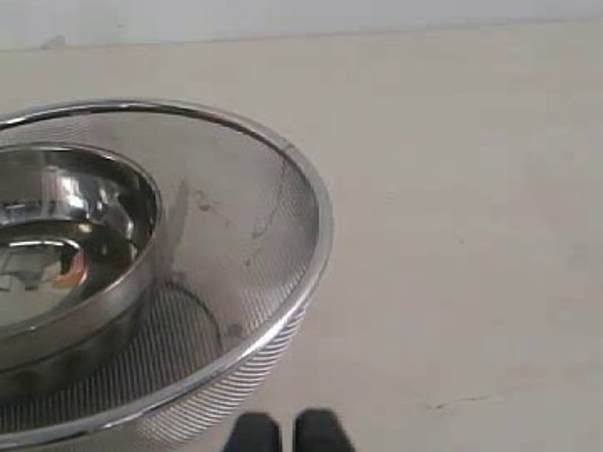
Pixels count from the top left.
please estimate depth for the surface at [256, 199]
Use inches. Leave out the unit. 15.3
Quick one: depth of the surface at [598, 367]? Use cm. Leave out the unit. 35.5
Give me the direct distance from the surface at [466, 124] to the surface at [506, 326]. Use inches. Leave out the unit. 7.6
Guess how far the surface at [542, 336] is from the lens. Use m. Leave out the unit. 0.372
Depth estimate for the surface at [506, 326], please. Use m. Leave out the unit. 0.379
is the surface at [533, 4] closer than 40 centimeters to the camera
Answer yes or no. no
